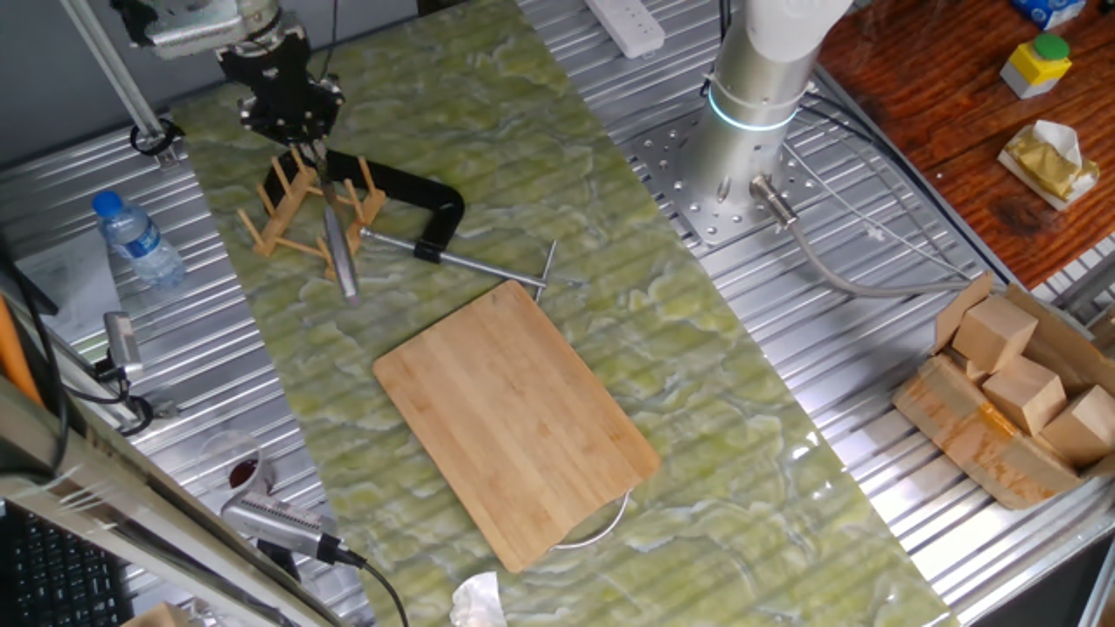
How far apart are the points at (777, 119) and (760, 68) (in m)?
0.10
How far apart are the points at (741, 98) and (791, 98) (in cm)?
6.5
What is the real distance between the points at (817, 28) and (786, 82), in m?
0.09
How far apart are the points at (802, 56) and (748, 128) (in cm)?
13.2
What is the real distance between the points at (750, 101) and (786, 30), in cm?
12.5
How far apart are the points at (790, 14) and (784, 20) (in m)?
0.009
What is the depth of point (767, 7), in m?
0.91
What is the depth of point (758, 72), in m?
1.00
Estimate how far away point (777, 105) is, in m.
1.04
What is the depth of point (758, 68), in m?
0.99
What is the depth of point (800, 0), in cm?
89.1
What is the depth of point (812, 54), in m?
0.98
